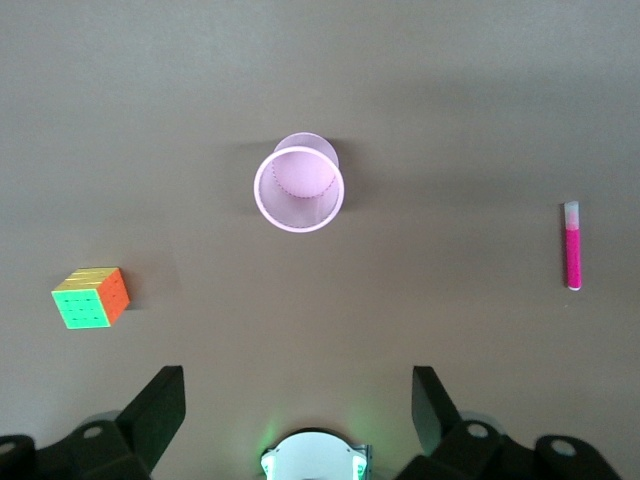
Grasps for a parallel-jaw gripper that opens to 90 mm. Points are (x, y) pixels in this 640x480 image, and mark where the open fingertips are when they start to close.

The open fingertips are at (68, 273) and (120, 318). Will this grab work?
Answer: Yes

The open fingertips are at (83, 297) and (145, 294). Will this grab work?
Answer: No

